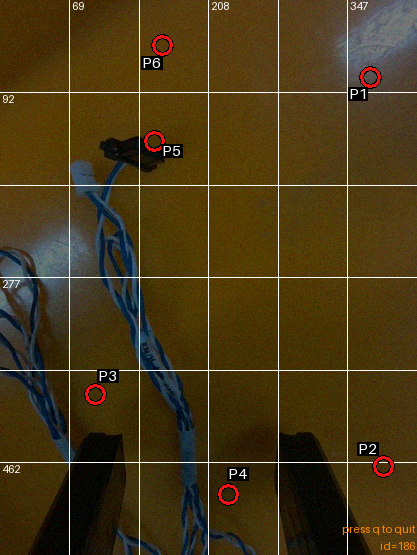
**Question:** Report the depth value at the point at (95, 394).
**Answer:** 10.8 cm

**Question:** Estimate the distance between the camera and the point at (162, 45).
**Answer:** 8.4 cm

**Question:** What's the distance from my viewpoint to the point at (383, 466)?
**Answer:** 11.2 cm

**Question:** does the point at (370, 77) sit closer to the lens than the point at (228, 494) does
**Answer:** yes

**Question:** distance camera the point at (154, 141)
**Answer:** 8.9 cm

